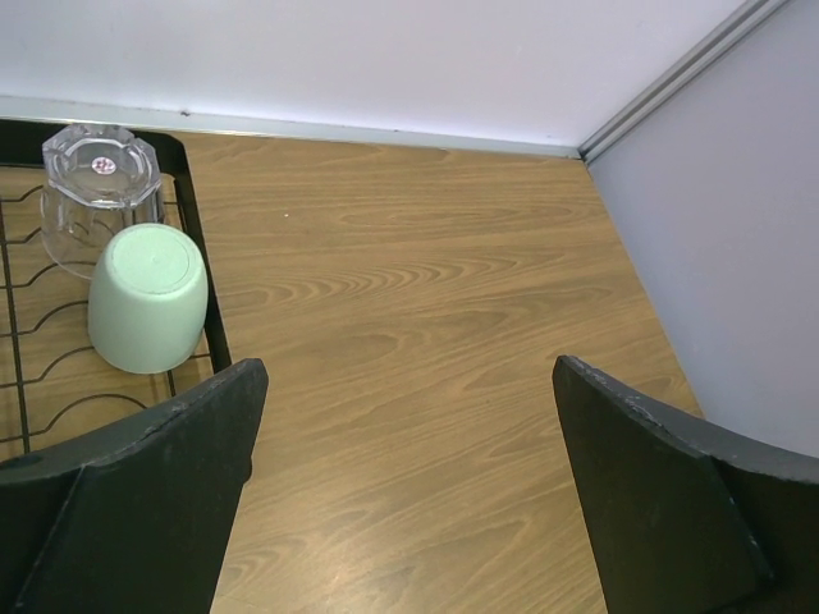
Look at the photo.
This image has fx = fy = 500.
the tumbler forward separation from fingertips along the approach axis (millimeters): 109
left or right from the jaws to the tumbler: left
